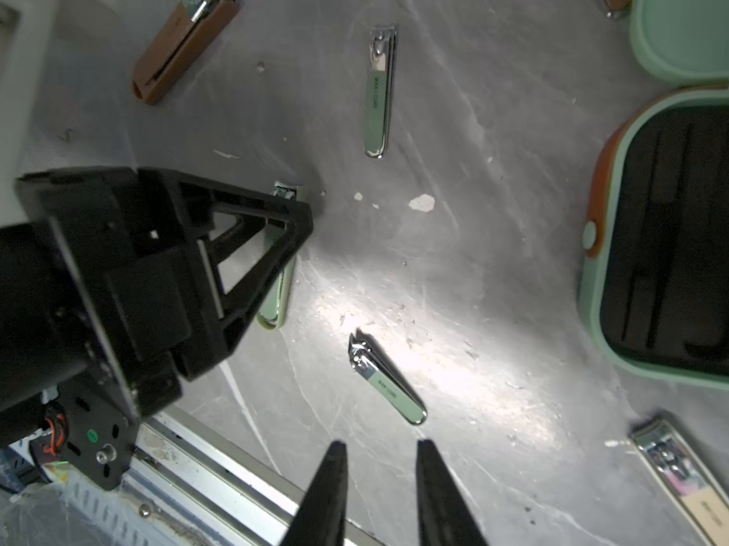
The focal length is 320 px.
To touch the cream clipper near column 706, row 498 and then the slanted green clipper near column 387, row 380, should the gripper travel to the right or left? Left.
In top-left-origin pixel coordinates, is the y of the cream clipper near column 706, row 498 minus the y of the slanted green clipper near column 387, row 380 negative or positive? Positive.
If pixel rows were numbered from the bottom of the photo upward, which of the slanted green clipper near column 387, row 380 or the cream clipper near column 706, row 498 would sit on a higher-numbered row? The slanted green clipper.
To line up the gripper with the cream clipper near column 706, row 498, which way, left or right, should the cream clipper near column 706, row 498 be moved in the camera's view? Left.
Which side should I shove the black tray near column 715, row 232 from, left or right, so it slides out of the frame across the closer side edge? Left.
